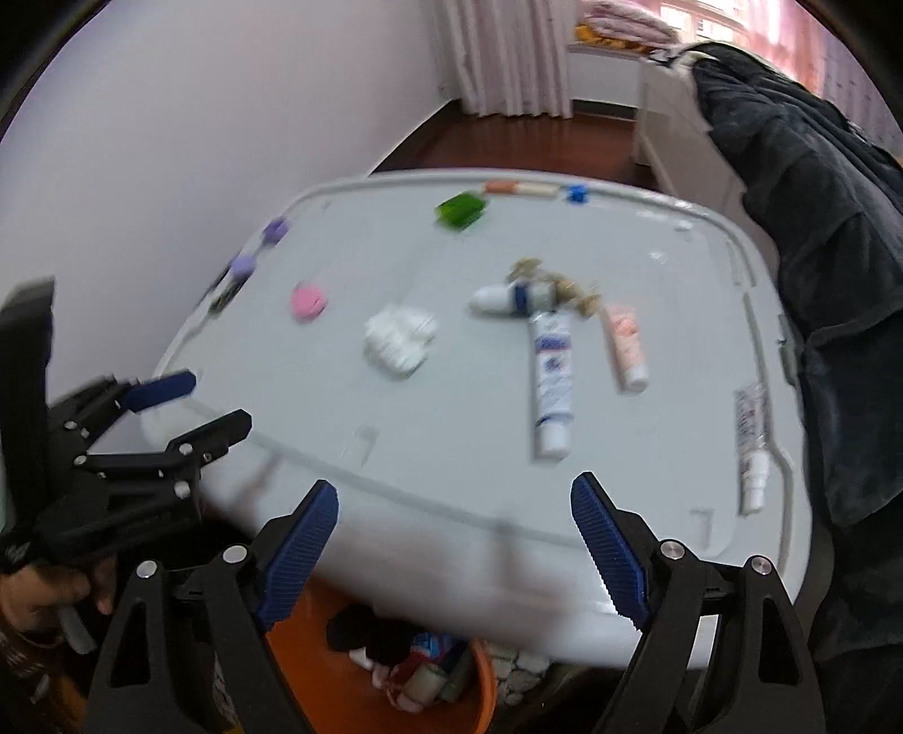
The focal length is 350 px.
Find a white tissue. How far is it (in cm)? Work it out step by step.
Position in the image: (399, 332)
Endpoints: (384, 368), (409, 307)
Span in the image = sqrt((409 - 384)**2 + (368 - 307)**2) = 66 px
Actual span ~ 5.3 cm
Distance from the camera = focal length * actual span / span in the image = 350 * 5.3 / 66 = 28.1 cm
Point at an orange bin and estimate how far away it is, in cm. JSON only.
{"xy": [302, 643], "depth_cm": 30.8}
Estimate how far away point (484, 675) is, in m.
0.20
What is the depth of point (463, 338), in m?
0.26
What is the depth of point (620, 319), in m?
0.24
